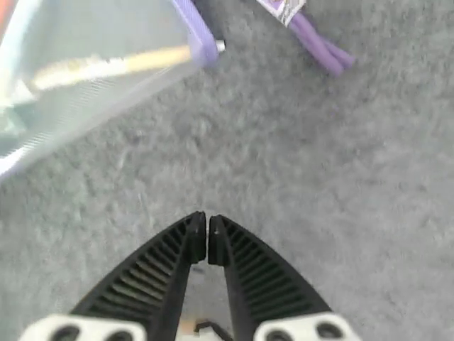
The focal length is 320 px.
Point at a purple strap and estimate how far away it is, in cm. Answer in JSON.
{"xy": [330, 56], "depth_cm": 24.2}
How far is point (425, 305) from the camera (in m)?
0.256
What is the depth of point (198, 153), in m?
0.241
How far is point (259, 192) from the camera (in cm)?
24.5
